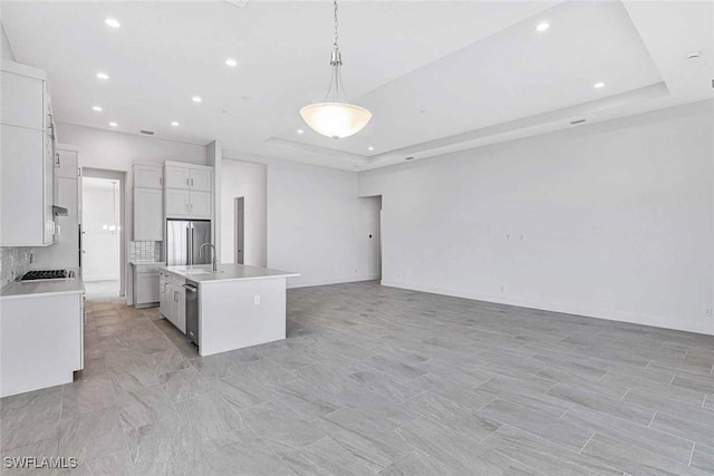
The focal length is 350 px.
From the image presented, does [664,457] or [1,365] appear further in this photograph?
[1,365]

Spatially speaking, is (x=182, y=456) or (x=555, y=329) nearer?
(x=182, y=456)

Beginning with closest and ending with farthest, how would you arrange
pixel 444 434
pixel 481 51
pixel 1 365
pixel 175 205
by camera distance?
pixel 444 434 < pixel 1 365 < pixel 481 51 < pixel 175 205

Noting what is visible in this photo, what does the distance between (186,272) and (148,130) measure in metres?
3.33

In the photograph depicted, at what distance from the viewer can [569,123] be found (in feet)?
19.0

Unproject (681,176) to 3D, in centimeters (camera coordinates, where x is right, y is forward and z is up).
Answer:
(473, 508, 90)

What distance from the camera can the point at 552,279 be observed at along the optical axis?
20.9 feet

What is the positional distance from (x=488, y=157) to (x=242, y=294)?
5.69 m

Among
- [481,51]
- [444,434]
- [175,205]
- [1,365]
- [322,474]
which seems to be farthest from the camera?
[175,205]

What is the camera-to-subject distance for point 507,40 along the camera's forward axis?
3.55 meters

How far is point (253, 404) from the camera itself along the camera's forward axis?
9.39ft

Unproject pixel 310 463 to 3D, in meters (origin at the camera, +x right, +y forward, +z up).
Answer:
(-0.28, 2.11, -1.37)

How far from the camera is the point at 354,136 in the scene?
711cm

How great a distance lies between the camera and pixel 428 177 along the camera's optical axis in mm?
8523

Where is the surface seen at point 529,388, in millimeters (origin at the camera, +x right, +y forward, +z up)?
(1567, 3164, -1369)

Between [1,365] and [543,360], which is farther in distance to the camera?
[543,360]

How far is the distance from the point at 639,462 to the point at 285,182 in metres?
8.13

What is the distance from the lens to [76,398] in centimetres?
295

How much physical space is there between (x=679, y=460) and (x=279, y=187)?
817cm

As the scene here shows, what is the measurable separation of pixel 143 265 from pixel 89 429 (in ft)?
14.6

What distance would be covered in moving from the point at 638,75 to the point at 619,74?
0.28 meters

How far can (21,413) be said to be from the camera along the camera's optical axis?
2.70 m

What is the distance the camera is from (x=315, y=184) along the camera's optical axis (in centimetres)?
947
